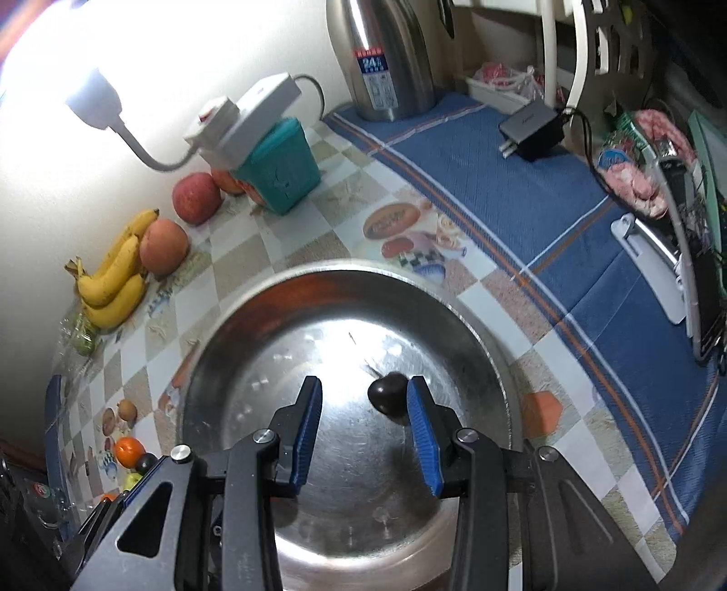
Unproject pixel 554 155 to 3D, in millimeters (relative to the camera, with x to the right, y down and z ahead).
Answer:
(220, -179, 224)

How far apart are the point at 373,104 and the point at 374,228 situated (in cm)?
22.8

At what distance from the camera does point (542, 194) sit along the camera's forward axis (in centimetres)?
20.7

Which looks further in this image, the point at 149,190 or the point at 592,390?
the point at 149,190

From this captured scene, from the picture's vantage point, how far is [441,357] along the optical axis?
17.0 centimetres

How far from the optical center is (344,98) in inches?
14.63

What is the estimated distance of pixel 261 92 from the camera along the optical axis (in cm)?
19.1

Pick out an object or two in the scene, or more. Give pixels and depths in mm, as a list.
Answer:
- steel bowl [255,346]: 211 mm
- dark plum [389,394]: 157 mm

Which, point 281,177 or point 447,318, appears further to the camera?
point 281,177

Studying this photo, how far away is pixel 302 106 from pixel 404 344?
41.0 cm

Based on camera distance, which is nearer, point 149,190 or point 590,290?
point 590,290

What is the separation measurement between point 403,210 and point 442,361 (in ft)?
0.459

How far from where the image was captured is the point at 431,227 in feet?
0.723

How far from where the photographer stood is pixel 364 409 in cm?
17.6

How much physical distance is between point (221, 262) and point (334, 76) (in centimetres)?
35.3

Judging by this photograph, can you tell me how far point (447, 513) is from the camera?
129mm

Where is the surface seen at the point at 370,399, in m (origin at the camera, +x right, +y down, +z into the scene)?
(0.005, 0.052, 0.161)

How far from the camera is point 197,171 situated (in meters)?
0.338
